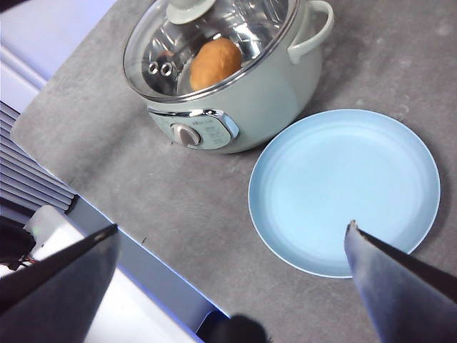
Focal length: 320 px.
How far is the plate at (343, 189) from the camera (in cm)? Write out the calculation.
True size ≈ 20.1 cm
Opposite edges: (255, 227), (431, 154)
Size in the image = √((431 - 255)² + (227 - 154)²) = 191 px
Distance = focal length · true size / size in the image = 320 · 20.1 / 191 = 33.7 cm
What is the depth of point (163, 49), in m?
0.471
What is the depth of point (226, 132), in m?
0.379
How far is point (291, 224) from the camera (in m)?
0.374
